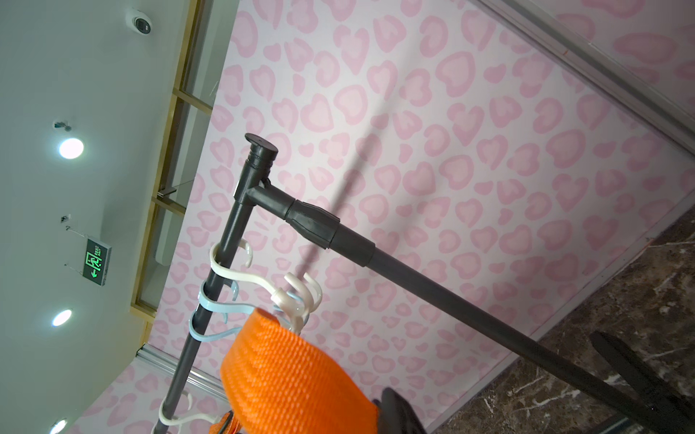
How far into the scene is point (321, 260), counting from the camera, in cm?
It's roughly 66 centimeters from the lens.
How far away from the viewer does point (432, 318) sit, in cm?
It's roughly 65 centimeters from the lens.
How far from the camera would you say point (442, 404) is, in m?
Looks like 0.73 meters.
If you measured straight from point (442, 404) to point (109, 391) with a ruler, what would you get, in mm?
I'd say 1027 millimeters.
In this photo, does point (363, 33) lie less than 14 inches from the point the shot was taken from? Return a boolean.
False
